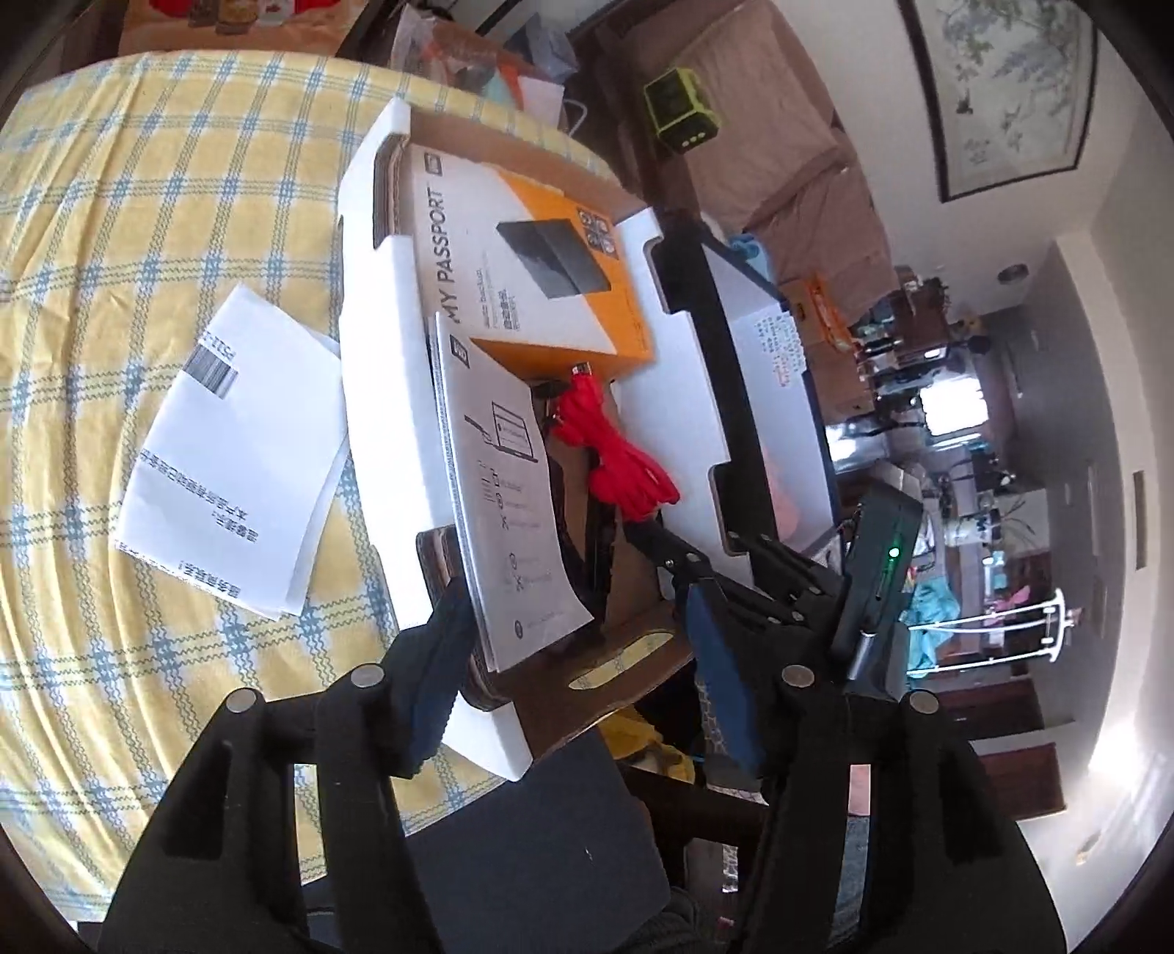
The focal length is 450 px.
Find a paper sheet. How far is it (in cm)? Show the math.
Pixel: (527, 604)
Edges: (468, 340), (541, 648)
Span in pixels = √((541 − 468)² + (648 − 340)²) = 317 px
Real span ≈ 10.0 cm
Depth = focal length × real span / span in pixels = 450 × 10.0 / 317 = 14.2 cm
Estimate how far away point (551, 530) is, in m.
0.167
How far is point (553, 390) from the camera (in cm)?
22.5
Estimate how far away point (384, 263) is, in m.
0.120
